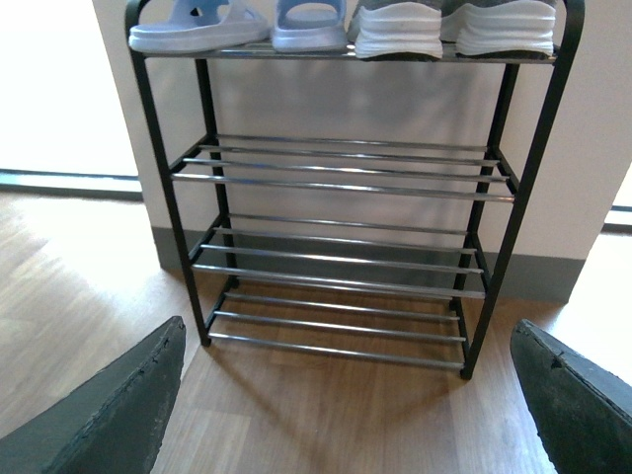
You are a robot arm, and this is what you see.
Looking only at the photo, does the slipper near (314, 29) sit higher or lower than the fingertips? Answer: Higher
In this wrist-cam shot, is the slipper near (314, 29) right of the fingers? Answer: No
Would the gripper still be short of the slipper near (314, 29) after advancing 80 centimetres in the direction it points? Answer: No
